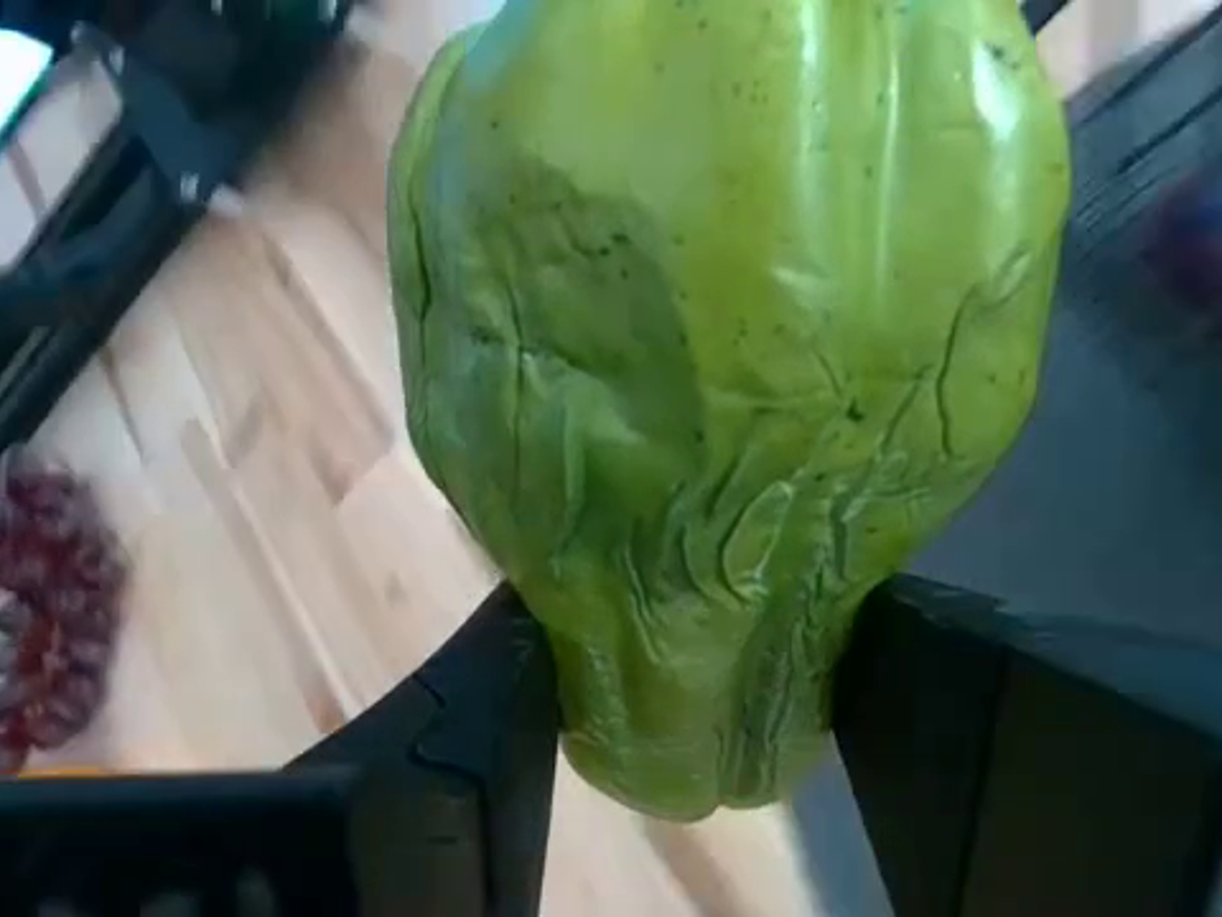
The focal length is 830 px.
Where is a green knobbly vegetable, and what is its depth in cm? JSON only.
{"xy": [731, 192], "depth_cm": 6.3}
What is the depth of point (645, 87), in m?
0.07
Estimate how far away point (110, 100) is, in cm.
45.9
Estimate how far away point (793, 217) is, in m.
0.06
